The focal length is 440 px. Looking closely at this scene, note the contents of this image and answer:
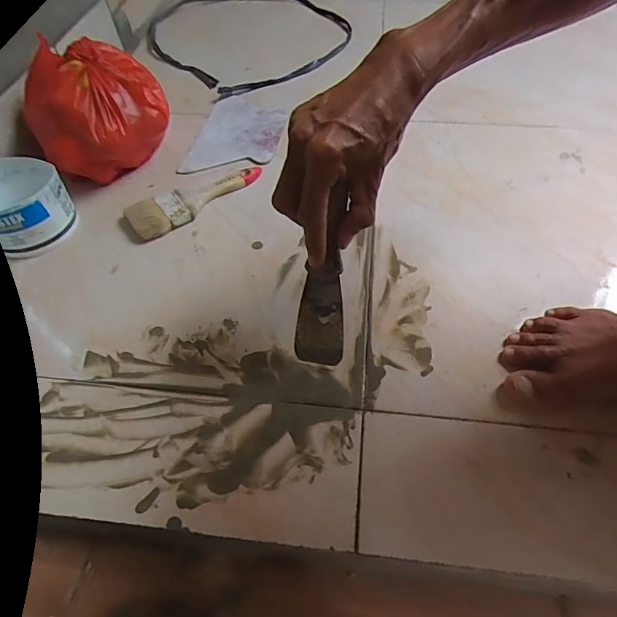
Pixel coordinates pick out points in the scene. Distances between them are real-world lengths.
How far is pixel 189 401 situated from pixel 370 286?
232 mm

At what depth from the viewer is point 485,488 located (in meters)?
0.367

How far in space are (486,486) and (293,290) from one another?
0.894 feet

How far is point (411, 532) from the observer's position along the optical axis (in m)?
0.348

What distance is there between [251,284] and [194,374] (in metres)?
0.127

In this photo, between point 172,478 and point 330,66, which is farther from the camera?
point 330,66

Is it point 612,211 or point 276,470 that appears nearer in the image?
point 276,470

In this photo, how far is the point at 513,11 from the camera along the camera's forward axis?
12.86 inches

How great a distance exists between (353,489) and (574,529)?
175 millimetres

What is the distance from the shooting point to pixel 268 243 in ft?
1.784

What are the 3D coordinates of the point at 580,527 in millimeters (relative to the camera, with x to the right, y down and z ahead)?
(215, 173, 346)

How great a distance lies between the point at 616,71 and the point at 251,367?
820 mm

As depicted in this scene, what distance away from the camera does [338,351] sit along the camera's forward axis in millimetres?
422

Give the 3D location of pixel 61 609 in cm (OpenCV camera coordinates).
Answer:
(-20.3, 24.7, 36.0)

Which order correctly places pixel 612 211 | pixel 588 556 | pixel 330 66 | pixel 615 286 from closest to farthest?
1. pixel 588 556
2. pixel 615 286
3. pixel 612 211
4. pixel 330 66

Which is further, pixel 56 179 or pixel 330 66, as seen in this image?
pixel 330 66

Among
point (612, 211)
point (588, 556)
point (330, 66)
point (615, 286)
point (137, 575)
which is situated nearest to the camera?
point (588, 556)

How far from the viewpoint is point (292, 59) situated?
1.062 meters

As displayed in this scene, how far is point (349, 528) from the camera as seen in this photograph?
351mm

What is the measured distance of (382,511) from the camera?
1.178ft

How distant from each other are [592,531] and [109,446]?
16.08 inches

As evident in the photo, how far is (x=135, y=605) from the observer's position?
36.1cm

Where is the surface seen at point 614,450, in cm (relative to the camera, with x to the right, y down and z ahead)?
(26.9, 12.5, 38.5)
